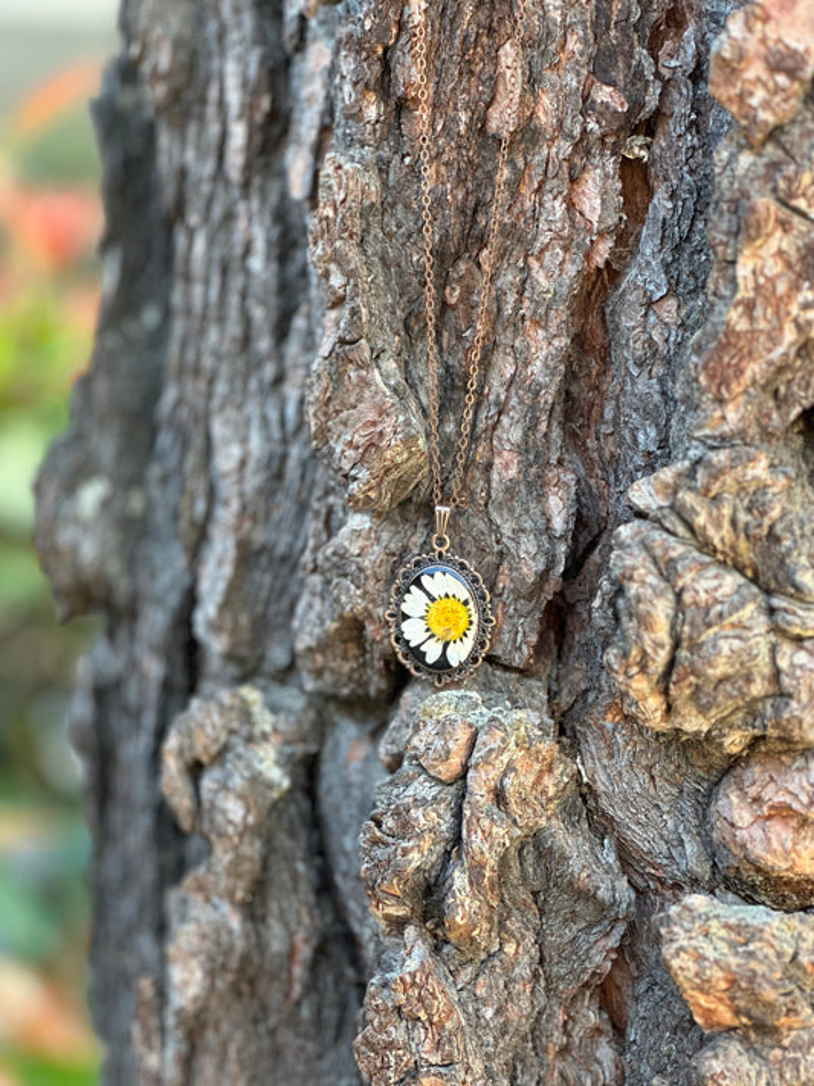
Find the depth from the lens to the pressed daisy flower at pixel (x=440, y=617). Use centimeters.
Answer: 39.3
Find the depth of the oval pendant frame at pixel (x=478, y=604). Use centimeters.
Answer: 39.2
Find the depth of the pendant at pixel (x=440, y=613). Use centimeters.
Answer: 39.3
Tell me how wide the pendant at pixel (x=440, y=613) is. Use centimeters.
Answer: 2.7
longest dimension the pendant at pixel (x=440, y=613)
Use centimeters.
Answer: 4.5
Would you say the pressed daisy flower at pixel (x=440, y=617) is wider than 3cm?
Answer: no
